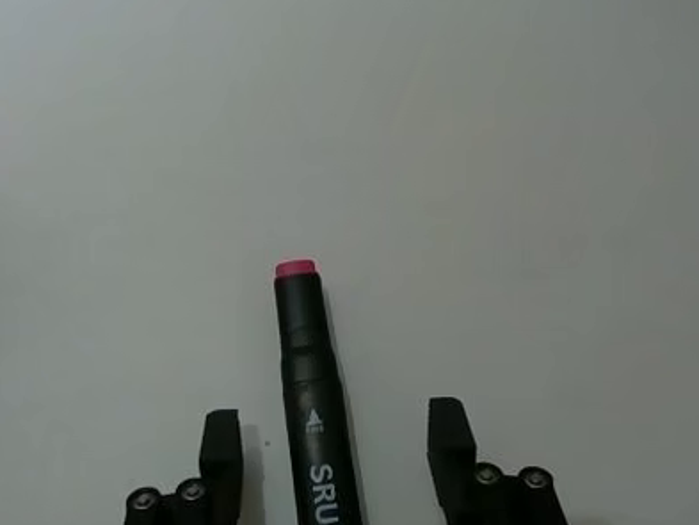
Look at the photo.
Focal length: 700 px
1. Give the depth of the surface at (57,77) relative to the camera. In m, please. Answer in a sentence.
The surface at (57,77) lies at roughly 0.27 meters from the camera.
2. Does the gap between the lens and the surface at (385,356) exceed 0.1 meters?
Yes
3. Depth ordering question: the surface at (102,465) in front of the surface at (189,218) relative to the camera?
Yes
